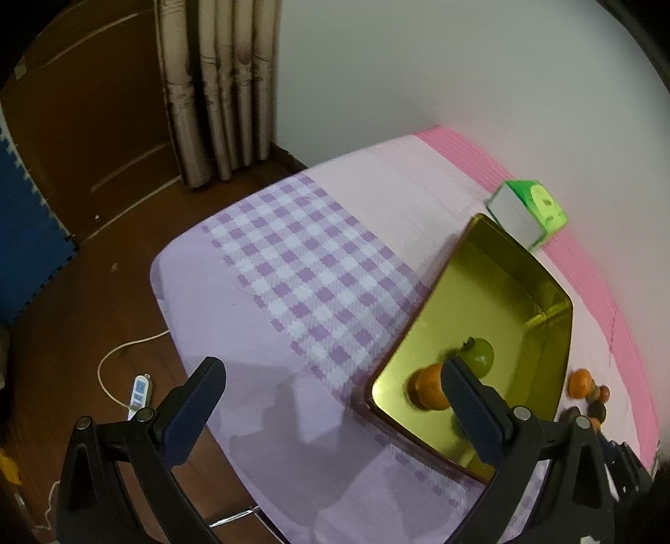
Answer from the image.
proximity winner the point at 380,390 vs the point at 361,293 = The point at 380,390
depth to the point at 129,199 = 0.838 m
the point at 399,383 distance from lens = 0.198 m
farther from viewpoint the point at 180,206 vs the point at 376,219 = The point at 180,206
camera depth of the point at 449,84 = 0.388 m
spatial distance the point at 129,199 to the point at 380,390 = 1.235 m
3D distance between the point at 180,206 and the point at 361,293 = 0.998 m
